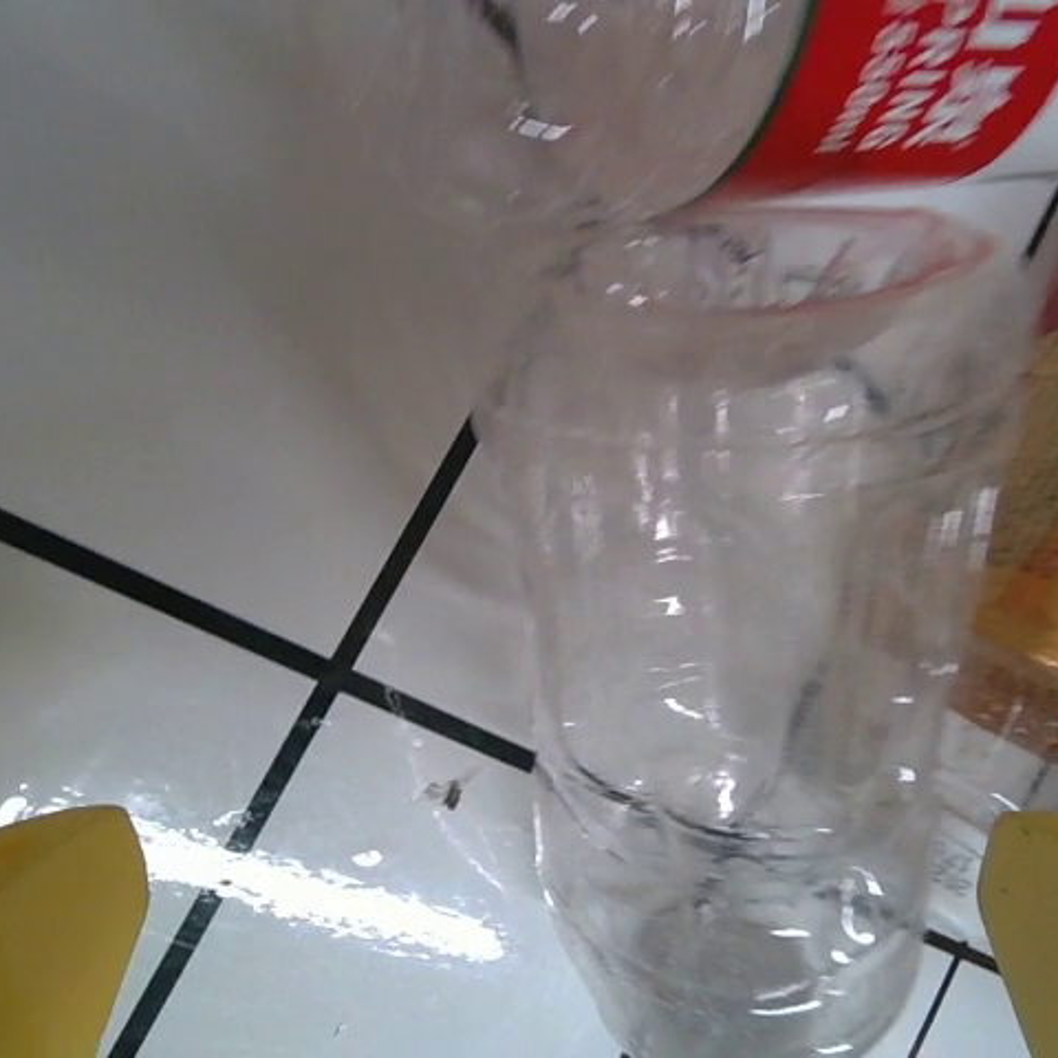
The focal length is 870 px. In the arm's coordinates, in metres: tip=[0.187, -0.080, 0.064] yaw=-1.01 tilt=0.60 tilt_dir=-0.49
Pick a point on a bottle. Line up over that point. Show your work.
Bottle: at (492, 109)
Spot straight below the gripper: (380, 691)
Gap right in the picture ≈ 0.021 m
Gap up in the picture ≈ 0.091 m
Picture right, in the arm's axes = (cos(yaw), sin(yaw)) = (cos(-1.01), sin(-1.01)) = (0.532, -0.847)
Picture up, in the arm's axes = (-sin(yaw), cos(yaw)) = (0.847, 0.532)
Move = gap right × picture right + gap up × picture up = 0.021 × (0.532, -0.847) + 0.091 × (0.847, 0.532) = (0.088, 0.031) m
New position = tip + move = (0.187, -0.080) + (0.088, 0.031) = (0.275, -0.049) m
Length of the move = √(0.088² + 0.031²) = 0.093 m
Lined up before moving (within 0.02 m)? 0.093 ≥ 0.02, so no
